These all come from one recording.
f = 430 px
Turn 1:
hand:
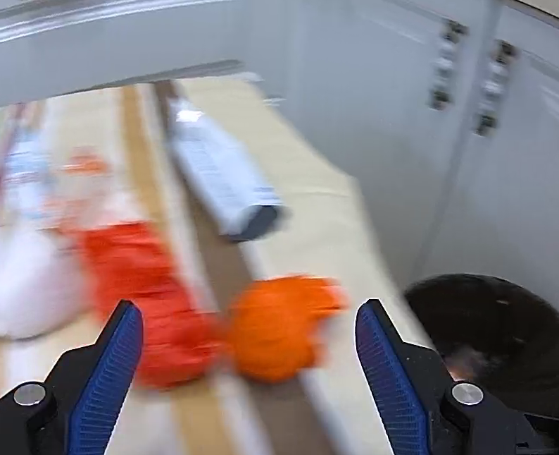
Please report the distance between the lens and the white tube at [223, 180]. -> 0.254 metres
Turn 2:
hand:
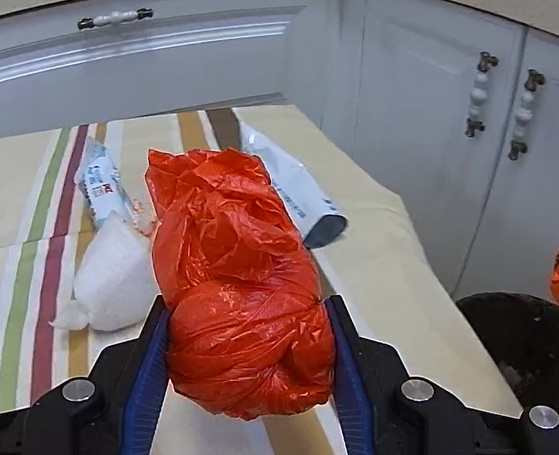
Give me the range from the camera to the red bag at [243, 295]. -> 0.104 metres
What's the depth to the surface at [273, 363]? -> 0.099 metres
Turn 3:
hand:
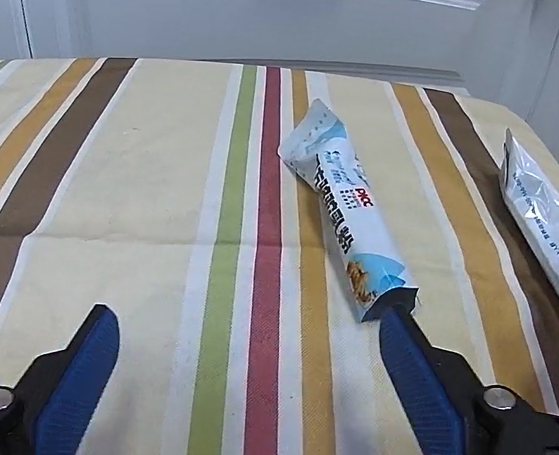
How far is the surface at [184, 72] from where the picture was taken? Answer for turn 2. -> 0.674 metres
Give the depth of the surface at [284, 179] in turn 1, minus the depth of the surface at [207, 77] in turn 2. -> -0.406 metres
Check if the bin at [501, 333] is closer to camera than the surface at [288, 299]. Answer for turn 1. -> No
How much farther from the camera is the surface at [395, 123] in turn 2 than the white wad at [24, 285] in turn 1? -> 0.536 metres
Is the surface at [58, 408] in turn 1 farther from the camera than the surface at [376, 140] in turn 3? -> No
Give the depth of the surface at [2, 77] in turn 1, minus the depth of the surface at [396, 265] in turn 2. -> 0.271 metres
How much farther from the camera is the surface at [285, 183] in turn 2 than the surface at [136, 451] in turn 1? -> 0.143 metres
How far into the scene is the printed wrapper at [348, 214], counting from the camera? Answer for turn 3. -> 0.190 metres
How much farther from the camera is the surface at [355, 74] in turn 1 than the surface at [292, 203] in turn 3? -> 0.426 metres
